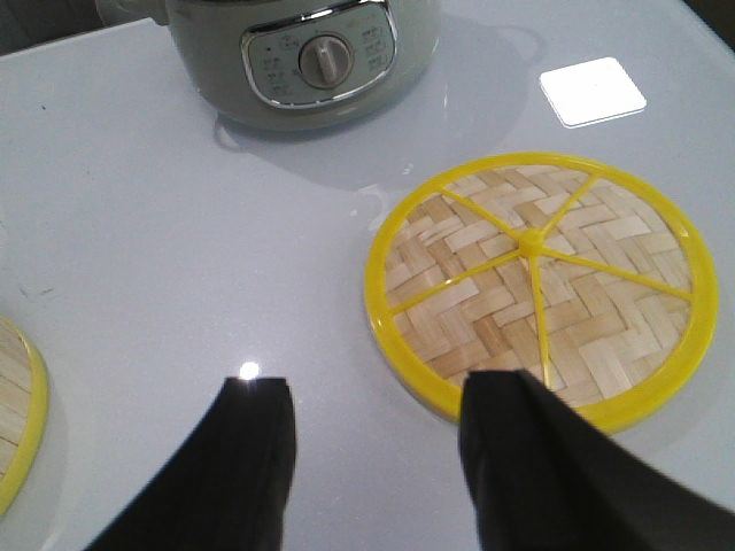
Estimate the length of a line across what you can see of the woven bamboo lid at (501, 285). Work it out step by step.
Actual size ≈ 21.6 cm
Opposite edges: (366, 275), (715, 303)
Size in the image = sqrt((715 - 366)^2 + (303 - 275)^2) = 350 px
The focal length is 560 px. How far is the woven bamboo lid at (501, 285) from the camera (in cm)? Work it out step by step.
Depth = focal length * actual size / size in the image = 560 * 21.6 / 350 = 34.6 cm
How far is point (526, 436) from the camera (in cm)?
9.0
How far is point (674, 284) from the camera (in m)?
0.35
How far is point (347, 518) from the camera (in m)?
0.32
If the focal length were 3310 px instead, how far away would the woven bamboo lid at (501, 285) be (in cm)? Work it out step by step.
Depth = focal length * actual size / size in the image = 3310 * 21.6 / 350 = 204.3 cm
